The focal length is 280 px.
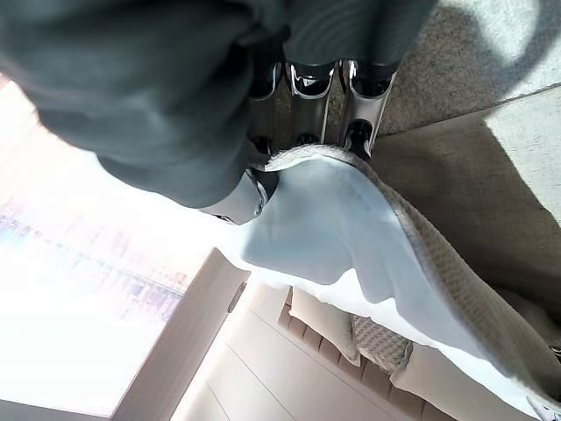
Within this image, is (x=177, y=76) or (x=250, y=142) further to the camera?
(x=250, y=142)

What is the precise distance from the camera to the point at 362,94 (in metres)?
0.097

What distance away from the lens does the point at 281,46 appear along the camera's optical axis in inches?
2.63

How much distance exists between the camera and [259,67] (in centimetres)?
9.2

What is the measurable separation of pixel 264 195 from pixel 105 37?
7.9cm

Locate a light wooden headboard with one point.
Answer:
(305,335)

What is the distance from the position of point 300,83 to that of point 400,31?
0.042 metres

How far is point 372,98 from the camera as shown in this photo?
3.85 inches

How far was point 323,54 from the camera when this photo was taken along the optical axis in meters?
0.072

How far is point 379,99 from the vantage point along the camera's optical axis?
9.8 cm

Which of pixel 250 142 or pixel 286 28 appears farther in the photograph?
pixel 250 142

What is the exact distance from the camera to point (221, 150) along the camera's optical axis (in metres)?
0.066

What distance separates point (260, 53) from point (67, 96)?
1.76 inches

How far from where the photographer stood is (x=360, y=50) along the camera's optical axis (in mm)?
71

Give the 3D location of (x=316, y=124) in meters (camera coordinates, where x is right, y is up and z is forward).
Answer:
(0.020, 0.041, 0.116)

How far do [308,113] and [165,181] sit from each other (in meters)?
0.070

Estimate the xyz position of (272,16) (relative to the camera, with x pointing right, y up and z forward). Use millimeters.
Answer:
(1, 40, 54)
